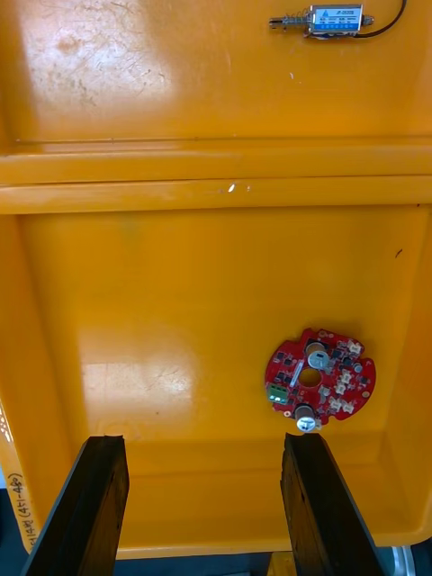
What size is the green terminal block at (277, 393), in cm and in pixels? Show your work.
Actual span ≈ 1.8 cm
Edge pixels: (266, 393), (287, 393)
Apparent span = 287 - 266 = 21 px
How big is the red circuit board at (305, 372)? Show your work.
Actual span ≈ 9.1 cm
Edge pixels: (270, 360), (370, 394)
Apparent span = sqrt((370 - 270)^2 + (394 - 360)^2) = 106 px
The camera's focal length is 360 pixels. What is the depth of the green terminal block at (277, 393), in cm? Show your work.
Distance from the camera = focal length * actual span / apparent span = 360 * 1.8 / 21 = 30.9 cm
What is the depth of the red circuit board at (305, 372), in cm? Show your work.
Distance from the camera = focal length * actual span / apparent span = 360 * 9.1 / 106 = 30.9 cm
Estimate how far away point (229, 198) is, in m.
0.19
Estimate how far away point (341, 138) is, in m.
0.24
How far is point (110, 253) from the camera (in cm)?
26.3
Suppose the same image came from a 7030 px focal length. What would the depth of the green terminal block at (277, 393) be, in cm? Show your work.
Distance from the camera = focal length * actual span / apparent span = 7030 * 1.8 / 21 = 602.6 cm
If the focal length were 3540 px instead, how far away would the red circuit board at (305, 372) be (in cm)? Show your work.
Distance from the camera = focal length * actual span / apparent span = 3540 * 9.1 / 106 = 303.9 cm
